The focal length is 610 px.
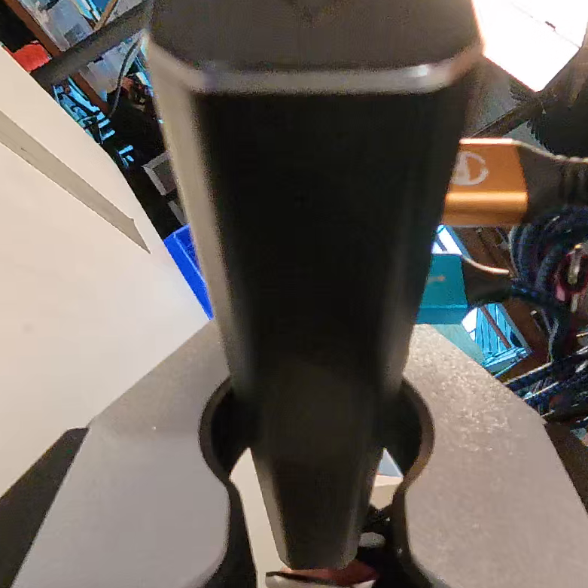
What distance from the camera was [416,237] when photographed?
2.33 inches

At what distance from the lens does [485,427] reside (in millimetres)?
90

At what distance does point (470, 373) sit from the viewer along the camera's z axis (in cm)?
10.3

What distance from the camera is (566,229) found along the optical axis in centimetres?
10.4
